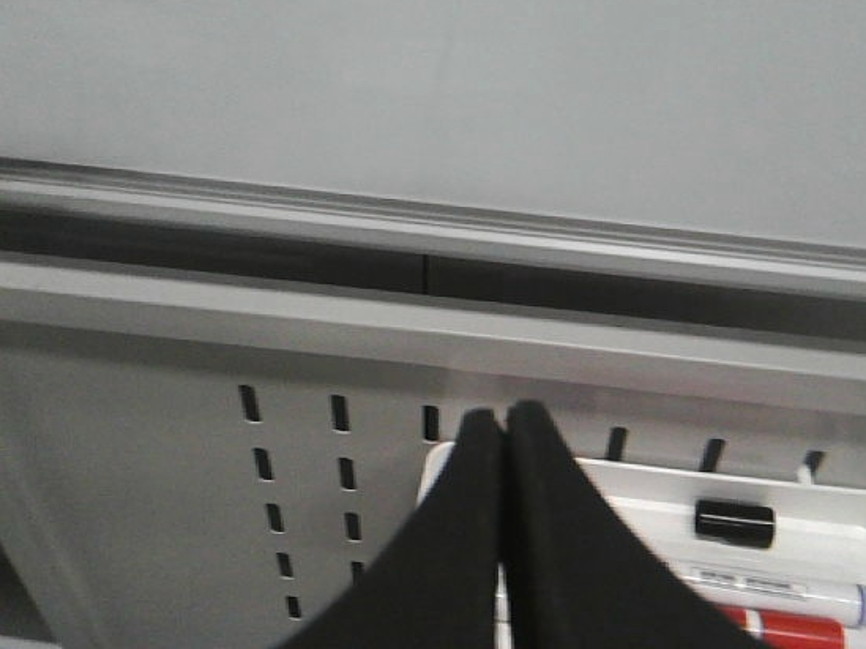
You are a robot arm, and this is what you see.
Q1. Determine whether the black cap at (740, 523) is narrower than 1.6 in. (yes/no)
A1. Yes

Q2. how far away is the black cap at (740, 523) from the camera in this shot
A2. 33 cm

